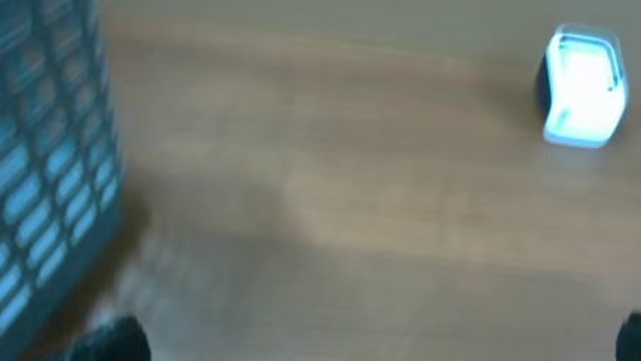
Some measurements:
Q: The grey basket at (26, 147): how far in front of the fingers, along the direction the hand points?
1: 230 mm
2: 164 mm
3: 455 mm
4: 324 mm
A: 2
Q: lateral delta fingertips to the grey basket
1: left: 202 mm
2: right: 202 mm
A: 1
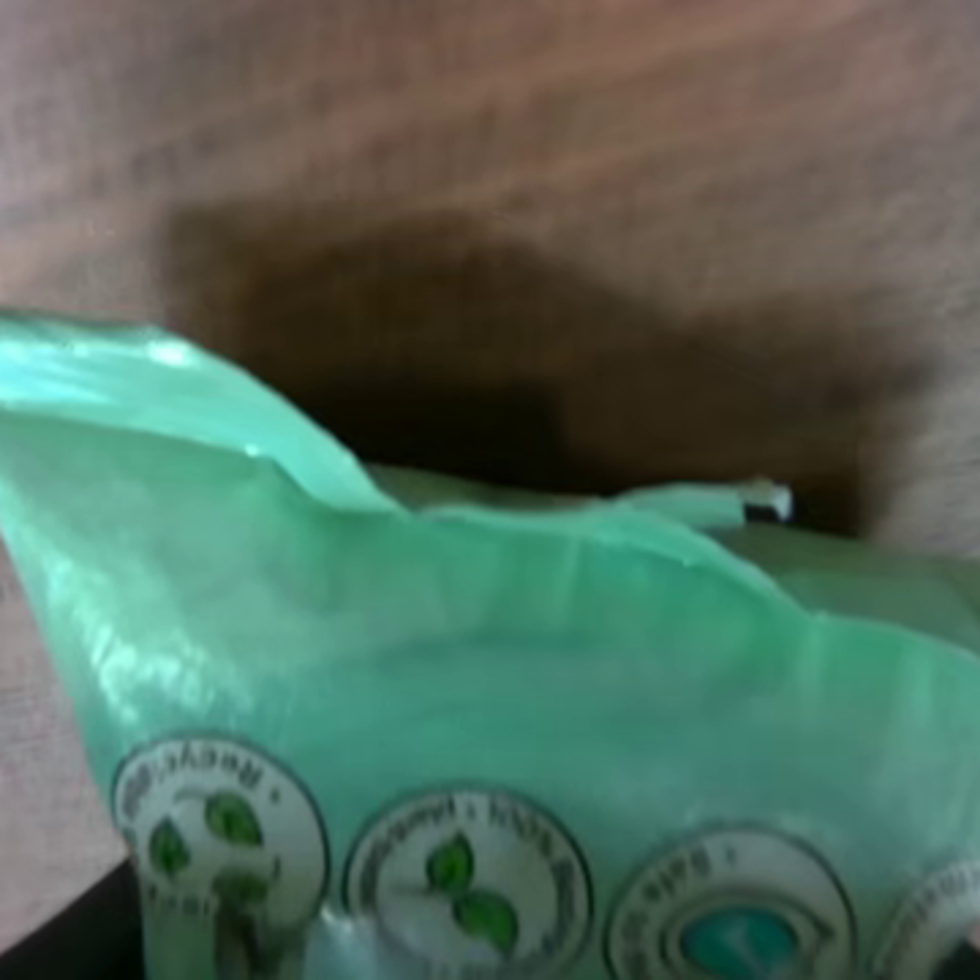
Q: lateral delta fingertips to the bag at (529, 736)
Roughly is fine.
A: Right: 2 mm
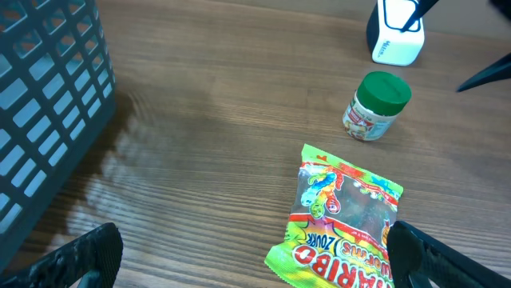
Q: lateral delta fingertips to the jar
1: right: 165 mm
2: left: 165 mm
A: 1
